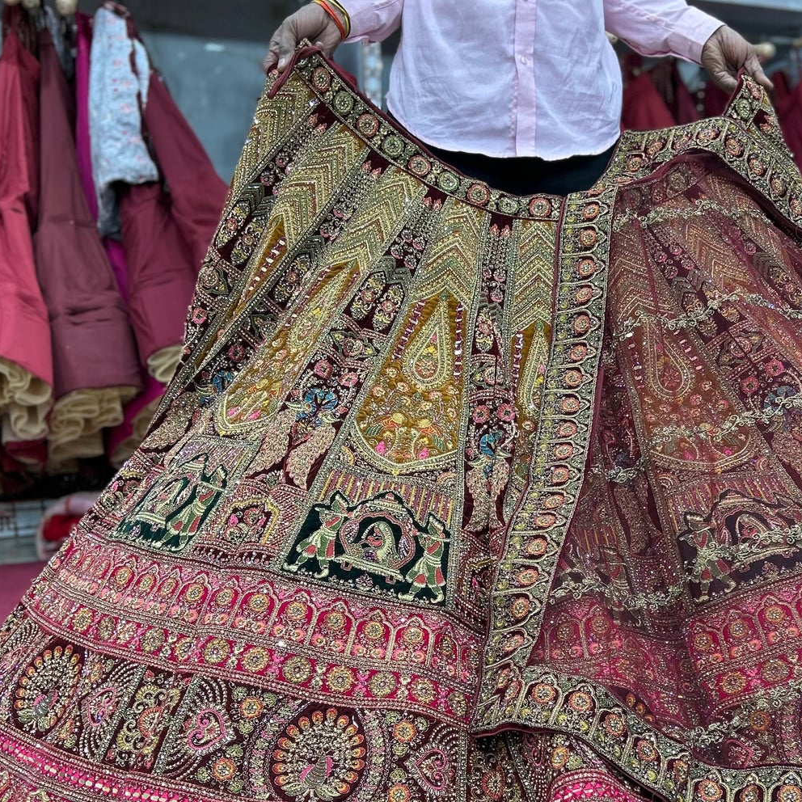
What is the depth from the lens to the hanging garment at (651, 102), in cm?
355.3
